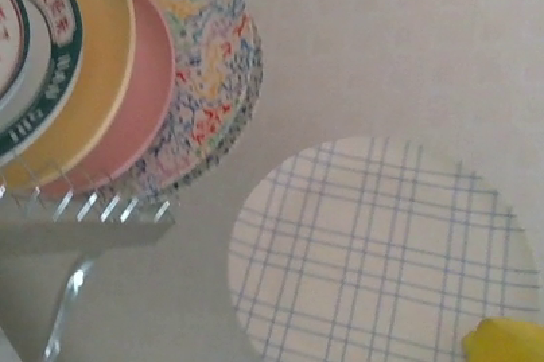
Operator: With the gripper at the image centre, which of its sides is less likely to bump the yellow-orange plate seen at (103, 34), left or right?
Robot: Right.
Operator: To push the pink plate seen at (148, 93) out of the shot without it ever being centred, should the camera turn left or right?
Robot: Right.
